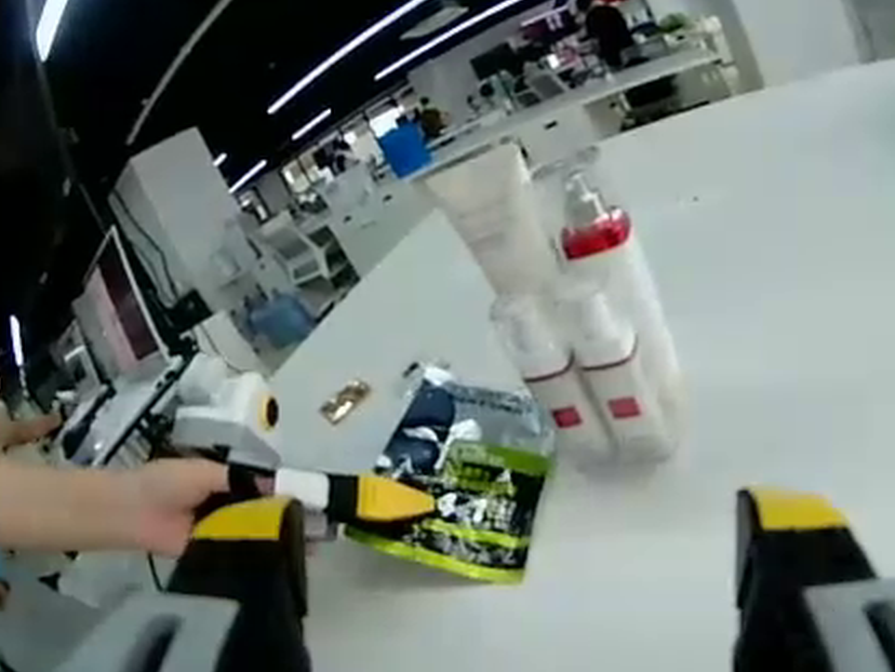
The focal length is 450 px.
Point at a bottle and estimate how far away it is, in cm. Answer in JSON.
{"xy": [543, 355], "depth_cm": 22.0}
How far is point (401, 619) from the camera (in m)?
0.214
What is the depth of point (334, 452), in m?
0.408
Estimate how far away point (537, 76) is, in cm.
351.2
